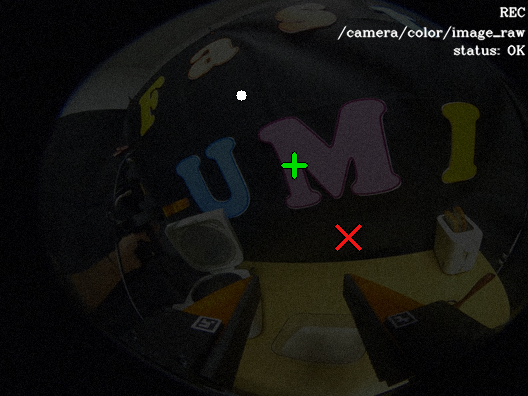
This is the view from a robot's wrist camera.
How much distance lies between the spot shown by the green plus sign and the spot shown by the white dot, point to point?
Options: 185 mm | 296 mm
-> 296 mm
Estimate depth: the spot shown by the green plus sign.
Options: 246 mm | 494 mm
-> 494 mm
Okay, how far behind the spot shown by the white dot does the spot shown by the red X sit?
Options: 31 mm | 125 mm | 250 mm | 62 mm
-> 125 mm
